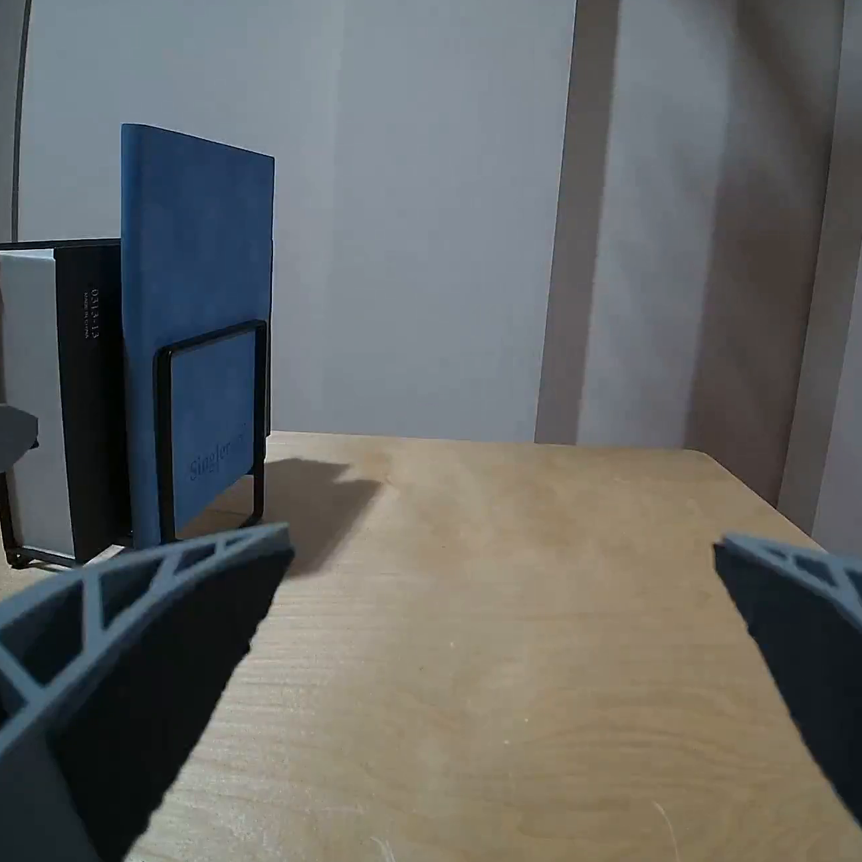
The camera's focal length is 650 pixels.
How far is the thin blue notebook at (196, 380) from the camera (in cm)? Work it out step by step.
True size ≈ 20.9 cm
Endpoints: (196, 516), (198, 138)
Apparent size = √((198 − 196)² + (516 − 138)²) = 378 px
Depth = focal length × true size ÷ apparent size = 650 × 20.9 ÷ 378 = 35.9 cm
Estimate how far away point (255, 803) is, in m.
0.22
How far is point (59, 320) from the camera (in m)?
0.26
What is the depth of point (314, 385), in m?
1.61
